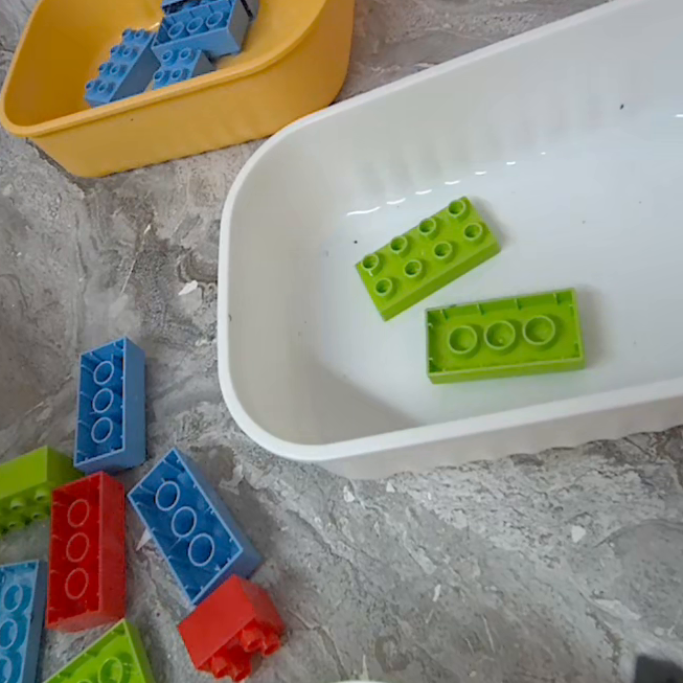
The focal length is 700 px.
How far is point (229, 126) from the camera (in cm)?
43.1
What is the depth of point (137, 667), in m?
0.314
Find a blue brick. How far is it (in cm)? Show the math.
Position in the image: (197, 534)
Edges: (156, 544), (223, 505)
Span in pixels = √((223 − 156)² + (544 − 505)²) = 78 px
Actual span ≈ 3.6 cm
Distance = focal length × actual span ÷ span in pixels = 700 × 3.6 ÷ 78 = 32.3 cm
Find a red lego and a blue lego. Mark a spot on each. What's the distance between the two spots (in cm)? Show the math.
Red lego: pixel (231, 630), depth ≈ 27.9 cm
Blue lego: pixel (113, 364), depth ≈ 38.5 cm
Offset across the image ≈ 11.6 cm
Depth offset = 38.5 − 27.9 = 10.6 cm
Distance = √(offset across the image² + depth offset²) = √(11.6² + 10.6²) = 15.7 cm
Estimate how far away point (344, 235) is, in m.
0.377
